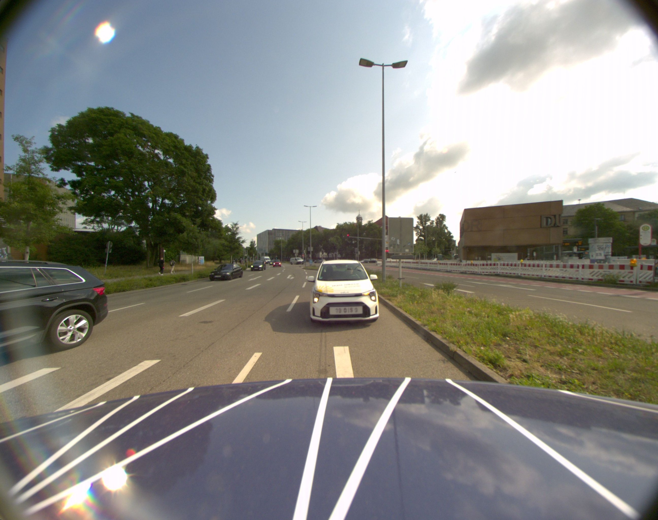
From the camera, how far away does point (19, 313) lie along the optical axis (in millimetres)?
3598

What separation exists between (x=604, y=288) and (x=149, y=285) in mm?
24595

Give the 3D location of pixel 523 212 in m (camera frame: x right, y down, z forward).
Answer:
(21.56, -5.64, 25.84)

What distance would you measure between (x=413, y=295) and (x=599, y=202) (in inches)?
4556

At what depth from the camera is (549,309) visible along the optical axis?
24.5ft

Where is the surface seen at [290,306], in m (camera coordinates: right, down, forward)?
(-1.41, 1.55, 8.23)

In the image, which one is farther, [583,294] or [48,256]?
[48,256]

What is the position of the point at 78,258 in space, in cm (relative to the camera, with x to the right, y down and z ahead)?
(-3020, -54, 2770)

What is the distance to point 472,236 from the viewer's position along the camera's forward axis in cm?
2807

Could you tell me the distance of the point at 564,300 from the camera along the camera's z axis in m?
8.74

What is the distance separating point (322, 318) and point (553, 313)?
23.6 ft

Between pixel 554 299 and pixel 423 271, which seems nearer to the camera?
pixel 554 299

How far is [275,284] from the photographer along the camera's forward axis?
15842mm

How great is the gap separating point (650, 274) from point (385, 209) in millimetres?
11900

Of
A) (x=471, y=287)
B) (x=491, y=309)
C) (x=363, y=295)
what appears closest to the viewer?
(x=363, y=295)

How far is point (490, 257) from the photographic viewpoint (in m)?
30.3

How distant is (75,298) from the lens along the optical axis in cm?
437

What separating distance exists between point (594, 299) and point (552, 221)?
21.9 meters

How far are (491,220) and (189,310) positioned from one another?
103 ft

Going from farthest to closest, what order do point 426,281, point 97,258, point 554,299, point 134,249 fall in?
point 134,249
point 97,258
point 426,281
point 554,299

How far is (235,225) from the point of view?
3167cm

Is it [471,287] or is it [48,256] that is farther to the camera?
[48,256]

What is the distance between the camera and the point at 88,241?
107 feet
